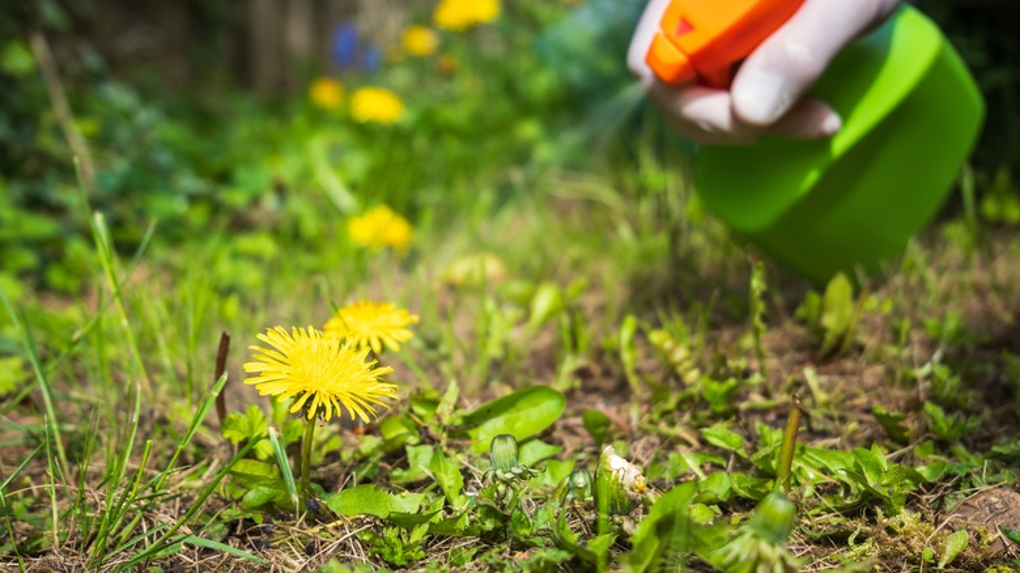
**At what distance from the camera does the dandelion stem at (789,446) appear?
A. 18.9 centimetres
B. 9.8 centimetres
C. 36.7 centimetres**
C. 36.7 centimetres

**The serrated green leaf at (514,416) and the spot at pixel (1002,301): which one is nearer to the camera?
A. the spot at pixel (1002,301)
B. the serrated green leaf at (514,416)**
B. the serrated green leaf at (514,416)

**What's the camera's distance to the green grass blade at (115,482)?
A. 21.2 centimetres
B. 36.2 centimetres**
B. 36.2 centimetres

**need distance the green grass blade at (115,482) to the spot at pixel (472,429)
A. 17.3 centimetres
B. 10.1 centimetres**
B. 10.1 centimetres

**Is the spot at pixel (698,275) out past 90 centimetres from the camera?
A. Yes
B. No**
B. No

